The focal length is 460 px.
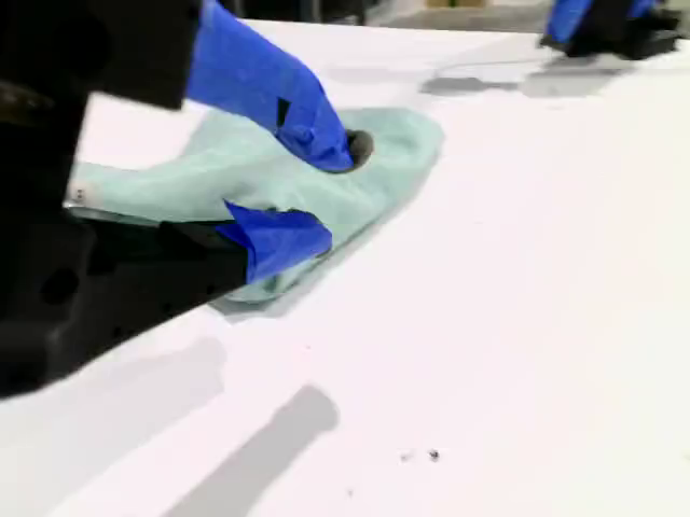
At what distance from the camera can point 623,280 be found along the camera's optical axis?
171 mm

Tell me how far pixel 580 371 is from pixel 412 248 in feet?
0.263

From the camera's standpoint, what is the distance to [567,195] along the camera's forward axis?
0.219 metres

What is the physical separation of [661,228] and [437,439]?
13.9cm

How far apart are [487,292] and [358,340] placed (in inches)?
2.04

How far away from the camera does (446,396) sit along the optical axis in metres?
0.137

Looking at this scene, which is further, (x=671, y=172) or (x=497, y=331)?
(x=671, y=172)

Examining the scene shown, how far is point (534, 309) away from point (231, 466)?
0.108 m

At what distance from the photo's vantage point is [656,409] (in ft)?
0.426

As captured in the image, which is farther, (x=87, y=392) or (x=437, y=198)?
(x=437, y=198)

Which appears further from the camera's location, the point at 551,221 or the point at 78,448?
the point at 551,221

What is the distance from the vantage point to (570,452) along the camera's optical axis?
12.2 centimetres

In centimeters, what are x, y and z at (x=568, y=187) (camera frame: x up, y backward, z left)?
(3.2, -22.4, -9.6)

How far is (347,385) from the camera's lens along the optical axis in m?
0.142

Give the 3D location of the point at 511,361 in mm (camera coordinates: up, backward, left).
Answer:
(-38, -145, -44)

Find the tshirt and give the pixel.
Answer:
(399,151)

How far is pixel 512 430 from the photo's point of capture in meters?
0.128

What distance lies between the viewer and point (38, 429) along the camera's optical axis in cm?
13.8
